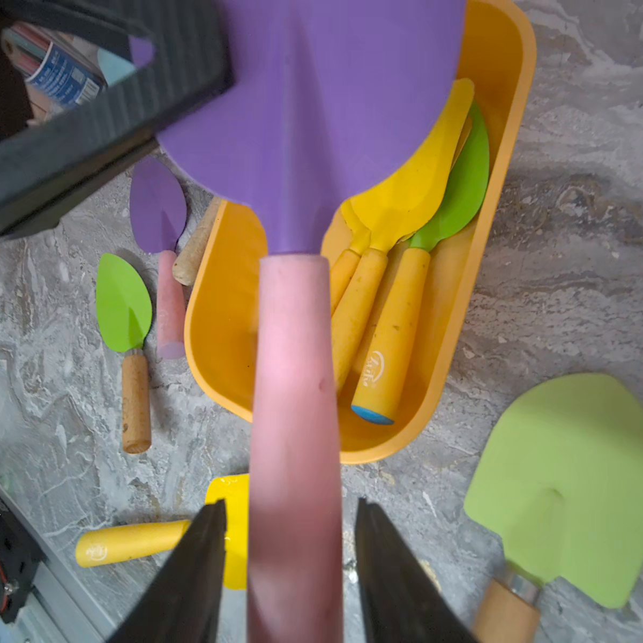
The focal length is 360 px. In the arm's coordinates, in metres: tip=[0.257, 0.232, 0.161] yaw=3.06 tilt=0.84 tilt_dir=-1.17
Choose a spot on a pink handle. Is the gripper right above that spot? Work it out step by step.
Pink handle: pixel (294, 597)
Where the gripper would land: (295, 522)
Error right in the picture ≈ 0.010 m
Error up in the picture ≈ -0.007 m
Picture right, in the arm's axes = (cos(yaw), sin(yaw)) = (cos(3.06), sin(3.06)) = (-0.997, 0.082)
Picture up, in the arm's axes = (-sin(yaw), cos(yaw)) = (-0.082, -0.997)
Move = error right · picture right + error up · picture up = 0.010 · (-0.997, 0.082) + (-0.007) · (-0.082, -0.997) = (-0.009, 0.008) m
Target = tip + move = (0.257, 0.232) + (-0.009, 0.008) = (0.248, 0.240) m
Length of the move = √((-0.009)² + 0.008²) = 0.012 m
Lined up (within 0.02 m)? 0.012 < 0.02, so yes
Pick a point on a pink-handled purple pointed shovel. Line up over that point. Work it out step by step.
Pink-handled purple pointed shovel: pixel (344, 70)
Where the gripper would land: (295, 522)
Error right in the picture ≈ 0.027 m
Error up in the picture ≈ 0.099 m
Picture right, in the arm's axes = (cos(yaw), sin(yaw)) = (cos(3.06), sin(3.06)) = (-0.997, 0.082)
Picture up, in the arm's axes = (-sin(yaw), cos(yaw)) = (-0.082, -0.997)
Move = error right · picture right + error up · picture up = 0.027 · (-0.997, 0.082) + 0.099 · (-0.082, -0.997) = (-0.035, -0.096) m
Target = tip + move = (0.257, 0.232) + (-0.035, -0.096) = (0.222, 0.136) m
Length of the move = √((-0.035)² + (-0.096)²) = 0.102 m
Already lined up (within 0.02 m)? 0.102 ≥ 0.02, so no
